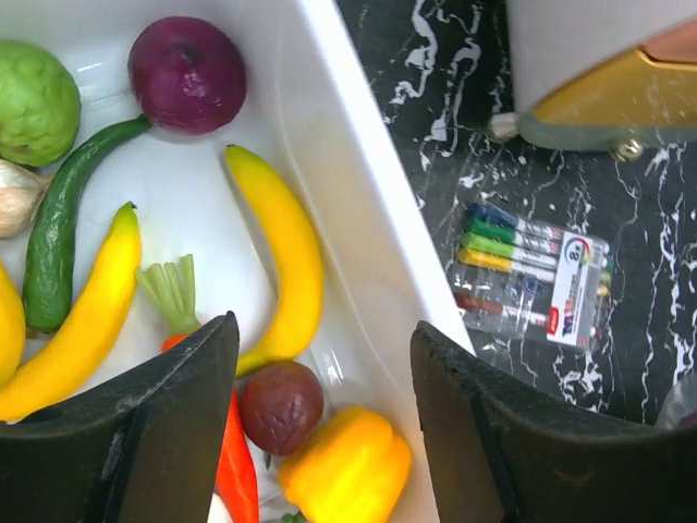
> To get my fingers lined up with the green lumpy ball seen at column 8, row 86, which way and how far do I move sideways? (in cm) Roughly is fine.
Left by 17cm
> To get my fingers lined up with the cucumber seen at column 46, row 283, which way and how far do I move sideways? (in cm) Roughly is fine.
Left by 17cm
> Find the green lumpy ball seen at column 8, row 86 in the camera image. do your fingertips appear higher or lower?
Lower
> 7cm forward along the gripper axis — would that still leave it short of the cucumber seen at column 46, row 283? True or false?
True
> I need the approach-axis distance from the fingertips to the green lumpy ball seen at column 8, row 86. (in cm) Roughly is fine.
15cm
